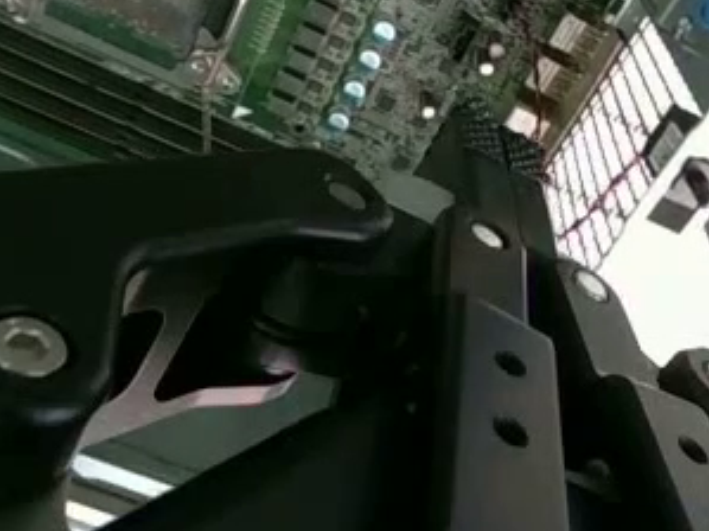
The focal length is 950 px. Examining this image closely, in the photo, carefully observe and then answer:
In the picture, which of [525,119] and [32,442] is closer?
[32,442]

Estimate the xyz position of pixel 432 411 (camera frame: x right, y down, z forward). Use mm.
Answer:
(7, 13, 85)

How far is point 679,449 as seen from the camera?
0.092 meters

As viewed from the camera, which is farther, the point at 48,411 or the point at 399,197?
the point at 399,197

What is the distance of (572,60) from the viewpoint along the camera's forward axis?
0.333m

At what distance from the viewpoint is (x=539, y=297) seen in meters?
0.123

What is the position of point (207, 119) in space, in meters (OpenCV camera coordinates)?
(-0.054, -0.054, 0.352)

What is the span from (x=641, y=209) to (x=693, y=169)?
0.015m

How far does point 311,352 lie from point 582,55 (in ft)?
0.828

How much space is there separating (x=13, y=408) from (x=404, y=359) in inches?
1.81

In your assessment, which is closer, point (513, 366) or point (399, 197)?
point (513, 366)

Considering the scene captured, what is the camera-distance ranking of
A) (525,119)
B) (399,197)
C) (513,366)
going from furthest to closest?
(525,119)
(399,197)
(513,366)

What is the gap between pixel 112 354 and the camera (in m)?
0.079

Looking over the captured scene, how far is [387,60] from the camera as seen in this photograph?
0.356 metres

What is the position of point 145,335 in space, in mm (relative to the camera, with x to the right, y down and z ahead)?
(-21, 7, 98)

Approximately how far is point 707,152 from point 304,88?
0.627ft

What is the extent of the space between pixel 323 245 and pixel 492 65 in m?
0.261

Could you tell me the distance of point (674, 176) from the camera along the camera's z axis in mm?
209

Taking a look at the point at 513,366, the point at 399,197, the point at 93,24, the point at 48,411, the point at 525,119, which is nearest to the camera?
the point at 48,411

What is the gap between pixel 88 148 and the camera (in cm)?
38.8

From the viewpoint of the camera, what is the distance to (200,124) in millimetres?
378

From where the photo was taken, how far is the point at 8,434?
0.231 feet

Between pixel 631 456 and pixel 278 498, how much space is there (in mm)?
37
